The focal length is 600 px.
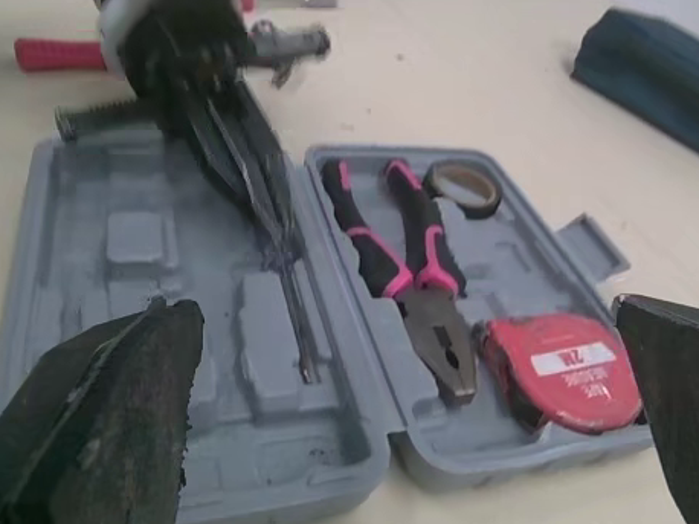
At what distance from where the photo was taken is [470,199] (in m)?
0.340

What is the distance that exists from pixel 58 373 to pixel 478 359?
0.679 feet

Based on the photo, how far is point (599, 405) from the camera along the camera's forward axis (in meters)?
0.230

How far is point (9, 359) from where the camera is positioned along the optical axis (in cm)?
20.2

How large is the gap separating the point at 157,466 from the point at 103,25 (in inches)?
9.70

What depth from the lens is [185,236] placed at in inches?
10.69

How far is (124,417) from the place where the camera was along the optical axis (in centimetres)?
7.0

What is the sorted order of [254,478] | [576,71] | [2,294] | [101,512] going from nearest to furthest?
1. [101,512]
2. [254,478]
3. [2,294]
4. [576,71]

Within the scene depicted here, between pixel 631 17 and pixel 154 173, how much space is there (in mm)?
456

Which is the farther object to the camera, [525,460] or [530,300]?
[530,300]

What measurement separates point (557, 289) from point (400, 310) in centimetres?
8.5

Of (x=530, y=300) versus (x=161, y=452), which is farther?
(x=530, y=300)

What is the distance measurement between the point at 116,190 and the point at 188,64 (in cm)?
7.3

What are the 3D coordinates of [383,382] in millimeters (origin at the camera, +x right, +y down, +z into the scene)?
(13, 45, 227)

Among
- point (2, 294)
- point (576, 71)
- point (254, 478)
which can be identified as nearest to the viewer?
point (254, 478)

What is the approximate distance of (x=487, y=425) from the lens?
0.231m

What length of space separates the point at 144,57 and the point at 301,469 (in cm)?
18.3

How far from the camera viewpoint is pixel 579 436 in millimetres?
224

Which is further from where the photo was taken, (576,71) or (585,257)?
(576,71)

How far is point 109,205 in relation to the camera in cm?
28.1

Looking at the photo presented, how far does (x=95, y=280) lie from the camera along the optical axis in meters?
0.244

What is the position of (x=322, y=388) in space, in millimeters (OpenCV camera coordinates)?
(-9, 46, 223)

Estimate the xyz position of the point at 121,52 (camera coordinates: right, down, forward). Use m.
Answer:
(-0.100, -0.092, 0.269)
